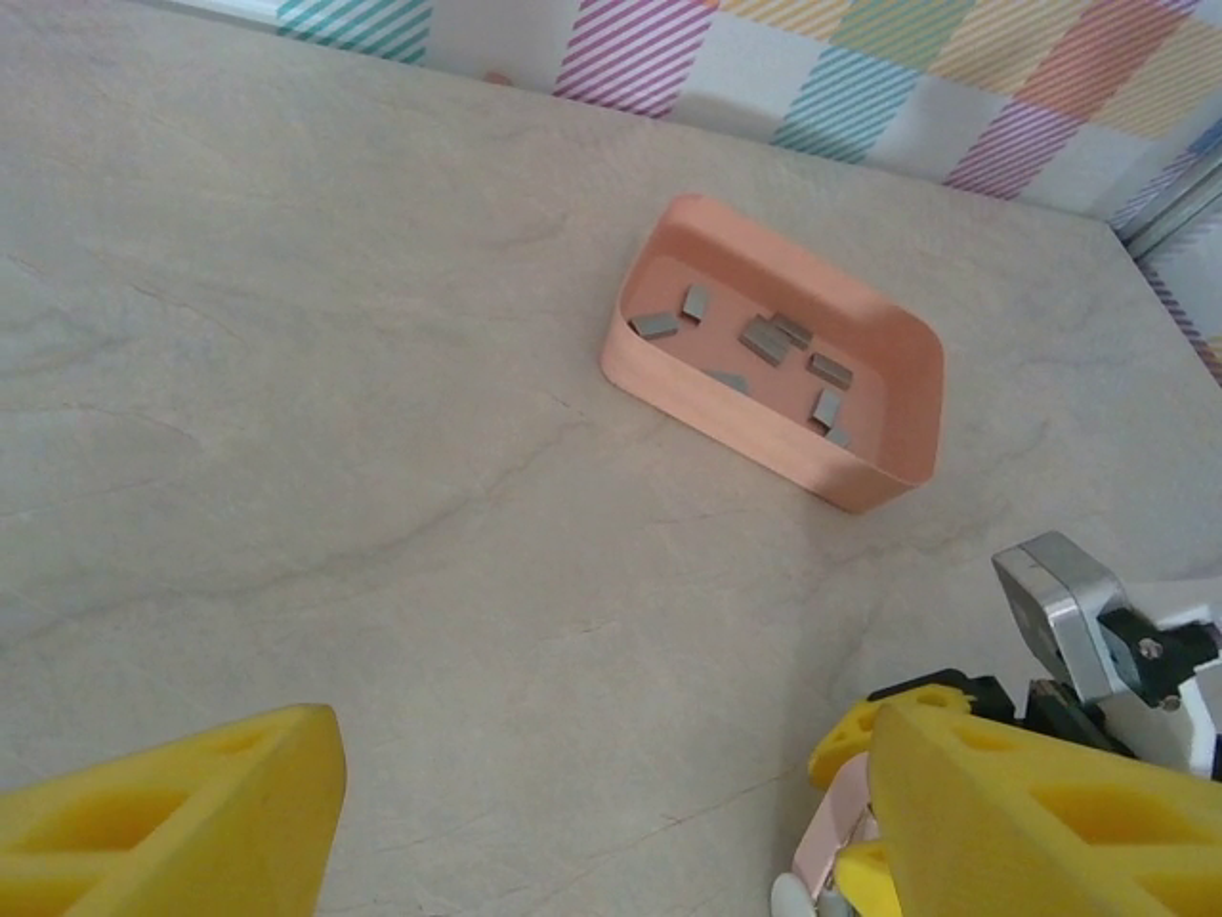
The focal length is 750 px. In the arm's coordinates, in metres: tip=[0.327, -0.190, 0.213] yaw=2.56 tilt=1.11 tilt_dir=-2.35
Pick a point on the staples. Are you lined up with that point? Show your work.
Staples: at (768, 341)
Going straight down, the gripper lands at: (385, 898)
Offset right in the image ≈ 0.172 m
Offset up in the image ≈ 0.286 m
Image right, in the arm's axes = (cos(yaw), sin(yaw)) = (cos(2.56), sin(2.56)) = (-0.836, 0.549)
Image up, in the arm's axes = (-sin(yaw), cos(yaw)) = (-0.549, -0.836)
Move = offset right · image right + offset up · image up = 0.172 · (-0.836, 0.549) + 0.286 · (-0.549, -0.836) = (-0.301, -0.145) m
New position = tip + move = (0.327, -0.190) + (-0.301, -0.145) = (0.026, -0.335) m
Length of the move = √((-0.301)² + (-0.145)²) = 0.334 m
Lined up (within 0.02 m)? 0.334 ≥ 0.02, so no
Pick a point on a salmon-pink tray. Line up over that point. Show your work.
Salmon-pink tray: at (745, 430)
Going straight down, the gripper lands at: (385, 898)
Offset right in the image ≈ 0.139 m
Offset up in the image ≈ 0.203 m
Image right, in the arm's axes = (cos(yaw), sin(yaw)) = (cos(2.56), sin(2.56)) = (-0.836, 0.549)
Image up, in the arm's axes = (-sin(yaw), cos(yaw)) = (-0.549, -0.836)
Move = offset right · image right + offset up · image up = 0.139 · (-0.836, 0.549) + 0.203 · (-0.549, -0.836) = (-0.228, -0.093) m
New position = tip + move = (0.327, -0.190) + (-0.228, -0.093) = (0.099, -0.283) m
Length of the move = √((-0.228)² + (-0.093)²) = 0.246 m
Lined up before the move (within 0.02 m)? 0.246 ≥ 0.02, so no
